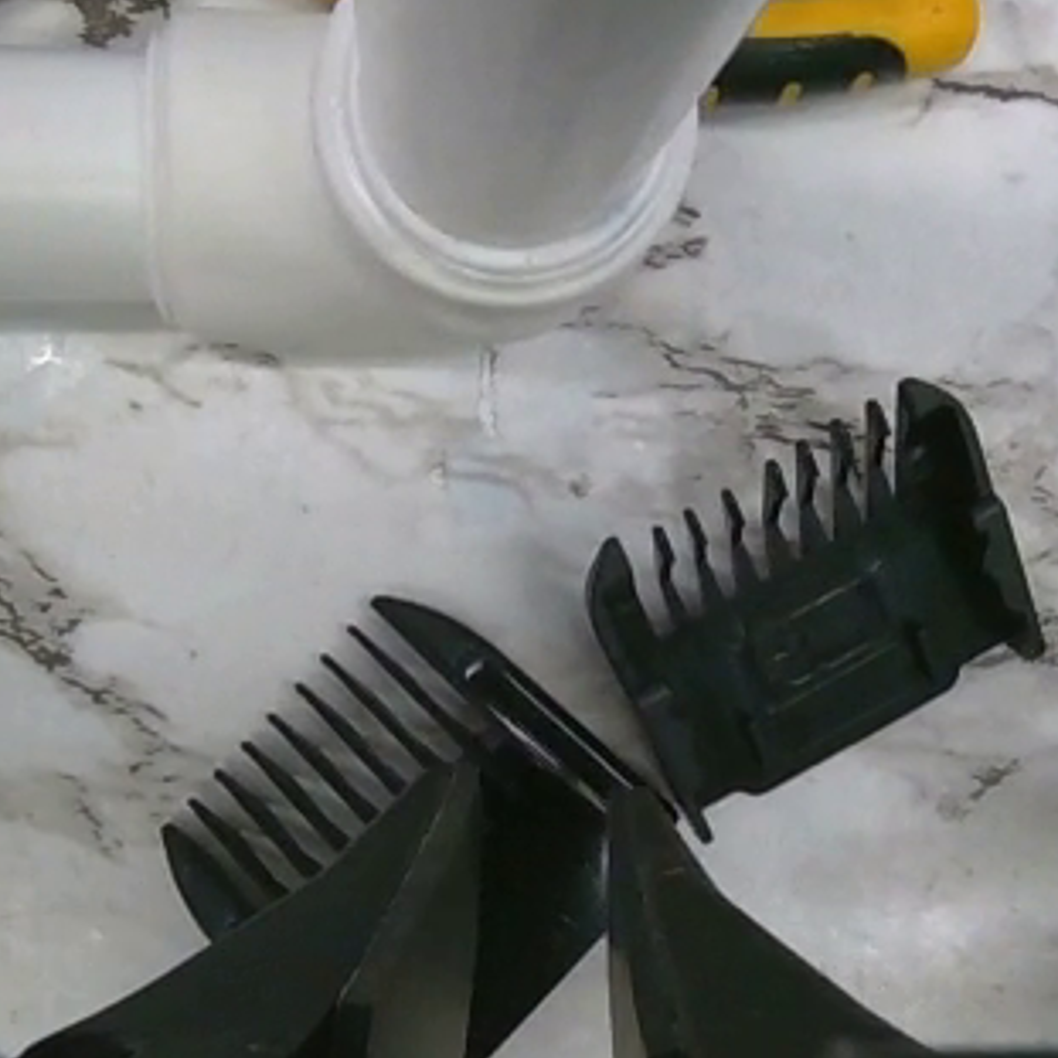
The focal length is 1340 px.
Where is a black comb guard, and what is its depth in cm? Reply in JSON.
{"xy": [794, 661], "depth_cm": 16.6}
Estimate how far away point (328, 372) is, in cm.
16.1
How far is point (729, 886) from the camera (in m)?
0.18
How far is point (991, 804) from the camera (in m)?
0.18
